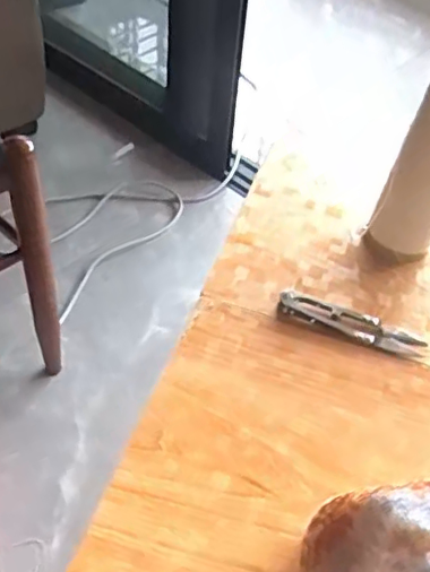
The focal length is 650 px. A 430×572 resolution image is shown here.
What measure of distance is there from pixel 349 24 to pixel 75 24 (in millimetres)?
760

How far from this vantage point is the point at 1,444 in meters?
0.908

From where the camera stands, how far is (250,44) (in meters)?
1.863

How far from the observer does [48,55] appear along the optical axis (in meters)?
1.451

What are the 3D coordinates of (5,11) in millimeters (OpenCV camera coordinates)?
(-363, -474, 1146)

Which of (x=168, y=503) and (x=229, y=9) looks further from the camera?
(x=229, y=9)

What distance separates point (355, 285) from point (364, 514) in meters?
0.217

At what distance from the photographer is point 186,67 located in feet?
4.180

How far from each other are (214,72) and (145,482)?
0.991 metres

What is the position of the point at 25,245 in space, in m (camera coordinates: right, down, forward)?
(-0.228, -0.048, 0.790)

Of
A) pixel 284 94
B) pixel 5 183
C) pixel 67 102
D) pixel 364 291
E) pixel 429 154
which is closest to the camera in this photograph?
pixel 429 154

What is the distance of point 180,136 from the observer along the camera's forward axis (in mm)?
1360

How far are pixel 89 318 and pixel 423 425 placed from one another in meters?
0.744

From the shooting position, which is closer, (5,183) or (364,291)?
(364,291)

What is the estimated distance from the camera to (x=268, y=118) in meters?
1.862

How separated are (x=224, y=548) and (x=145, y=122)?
4.570ft

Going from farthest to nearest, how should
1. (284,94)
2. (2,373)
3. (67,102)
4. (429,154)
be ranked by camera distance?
(284,94), (67,102), (2,373), (429,154)

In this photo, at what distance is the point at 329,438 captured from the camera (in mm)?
393

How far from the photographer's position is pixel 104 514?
348 mm

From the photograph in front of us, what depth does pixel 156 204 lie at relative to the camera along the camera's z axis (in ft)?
4.195

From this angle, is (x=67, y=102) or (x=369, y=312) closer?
(x=369, y=312)

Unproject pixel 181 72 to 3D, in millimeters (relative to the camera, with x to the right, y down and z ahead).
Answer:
(-65, -418, 1292)

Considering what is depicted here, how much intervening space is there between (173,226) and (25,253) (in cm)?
47.0
